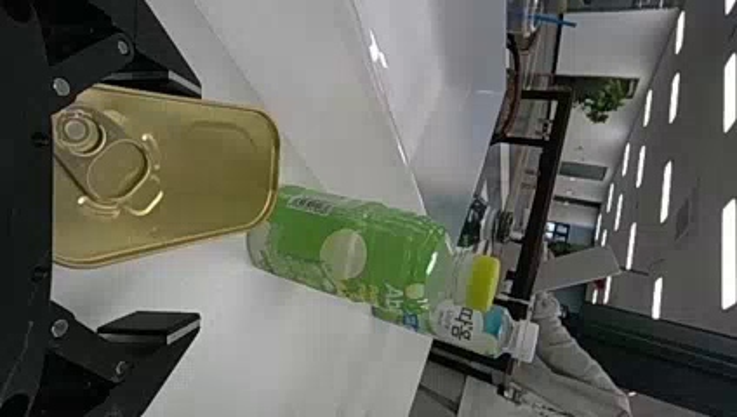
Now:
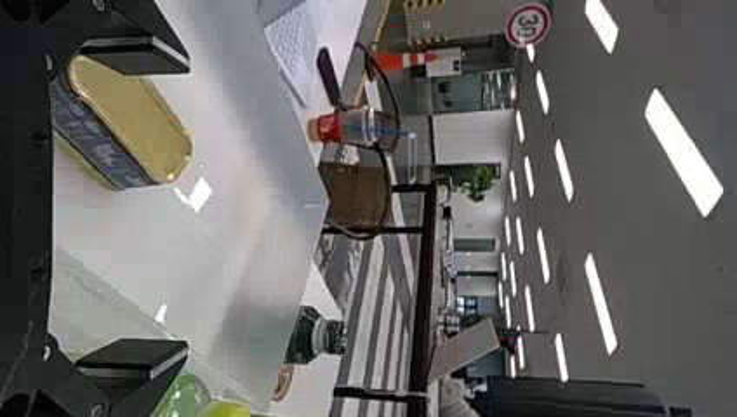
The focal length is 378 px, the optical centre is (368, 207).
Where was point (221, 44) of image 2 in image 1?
out of view
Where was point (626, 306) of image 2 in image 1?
out of view
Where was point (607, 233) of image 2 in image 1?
out of view
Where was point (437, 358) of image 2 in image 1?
[541, 273]
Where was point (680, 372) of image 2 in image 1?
out of view
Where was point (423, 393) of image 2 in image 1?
[525, 301]
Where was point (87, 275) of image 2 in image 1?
[382, 113]
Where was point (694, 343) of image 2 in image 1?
out of view
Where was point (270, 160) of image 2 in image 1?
[451, 37]
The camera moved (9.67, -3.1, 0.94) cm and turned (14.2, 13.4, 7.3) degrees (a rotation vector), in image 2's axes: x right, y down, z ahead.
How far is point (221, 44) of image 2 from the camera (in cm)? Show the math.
Same point in image 1: out of view, so can't triangulate
Depth ≈ 38.7 cm
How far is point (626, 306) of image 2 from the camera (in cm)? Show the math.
Same point in image 1: out of view, so can't triangulate
Depth ≈ 385.8 cm
